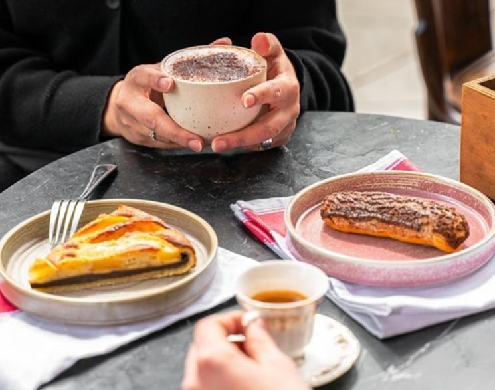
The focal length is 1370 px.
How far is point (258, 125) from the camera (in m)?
1.314
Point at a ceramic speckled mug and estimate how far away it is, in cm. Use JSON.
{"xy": [211, 94], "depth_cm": 125.7}
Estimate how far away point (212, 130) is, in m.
1.293
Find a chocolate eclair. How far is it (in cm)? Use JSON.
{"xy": [396, 218], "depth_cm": 114.8}
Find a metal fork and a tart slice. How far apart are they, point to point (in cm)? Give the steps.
Metal fork: pixel (74, 208), depth ≈ 120.1 cm
Tart slice: pixel (114, 253), depth ≈ 110.1 cm
Difference across the image ≈ 5.7 cm
Depth difference = 120.1 - 110.1 = 10.0 cm
Straight-line distance = √(difference across the image² + depth difference²) = √(5.7² + 10.0²) = 11.5 cm
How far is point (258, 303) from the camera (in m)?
0.996
